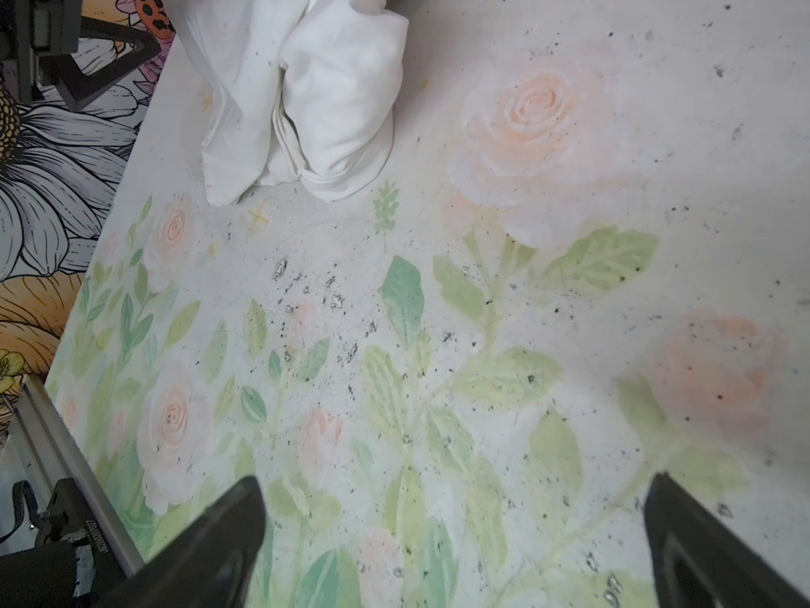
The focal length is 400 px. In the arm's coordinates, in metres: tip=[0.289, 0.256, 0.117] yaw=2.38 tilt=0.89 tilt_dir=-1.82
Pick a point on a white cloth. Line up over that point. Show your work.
White cloth: pixel (293, 41)
Where the gripper would land: (574, 440)
Offset right in the image: about -0.112 m
Offset up in the image: about 0.192 m
Image right, in the arm's axes = (cos(yaw), sin(yaw)) = (cos(2.38), sin(2.38)) = (-0.724, 0.690)
Image up, in the arm's axes = (-sin(yaw), cos(yaw)) = (-0.690, -0.724)
Move = offset right * image right + offset up * image up = -0.112 * (-0.724, 0.690) + 0.192 * (-0.690, -0.724) = (-0.051, -0.216) m
New position = tip + move = (0.289, 0.256) + (-0.051, -0.216) = (0.238, 0.040) m
Distance to move = sqrt((-0.051)^2 + (-0.216)^2) = 0.222 m
Lined up already (within 0.02 m)? 0.222 >= 0.02, so no
